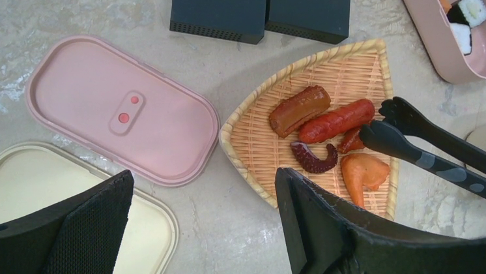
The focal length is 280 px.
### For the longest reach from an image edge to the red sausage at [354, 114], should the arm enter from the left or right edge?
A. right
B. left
B. left

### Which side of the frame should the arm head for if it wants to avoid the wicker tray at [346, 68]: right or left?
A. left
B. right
A. left

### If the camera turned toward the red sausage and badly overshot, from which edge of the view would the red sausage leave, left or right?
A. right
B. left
B. left

